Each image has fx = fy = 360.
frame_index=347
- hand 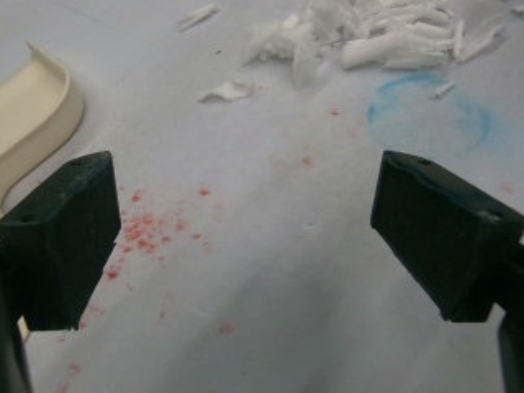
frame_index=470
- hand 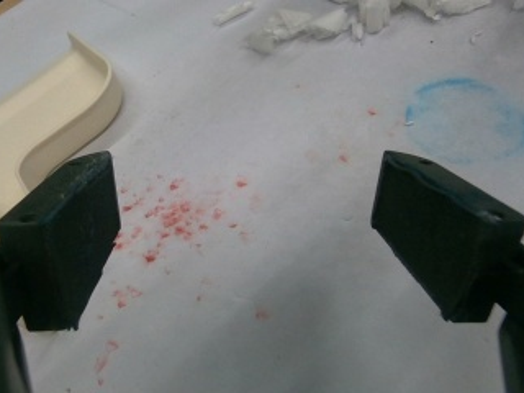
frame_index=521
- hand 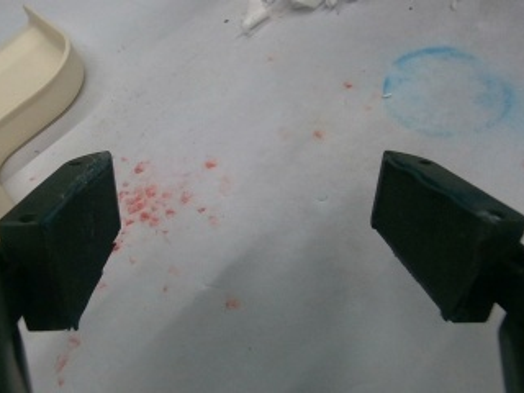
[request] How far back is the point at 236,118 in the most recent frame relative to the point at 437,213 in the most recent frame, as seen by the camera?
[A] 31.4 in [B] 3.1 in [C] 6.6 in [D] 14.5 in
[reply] B
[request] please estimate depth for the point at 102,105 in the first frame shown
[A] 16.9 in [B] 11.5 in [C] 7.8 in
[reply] C
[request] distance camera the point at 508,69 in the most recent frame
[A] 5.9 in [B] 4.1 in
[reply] A
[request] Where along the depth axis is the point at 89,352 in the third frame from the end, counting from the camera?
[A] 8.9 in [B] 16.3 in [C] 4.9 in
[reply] C
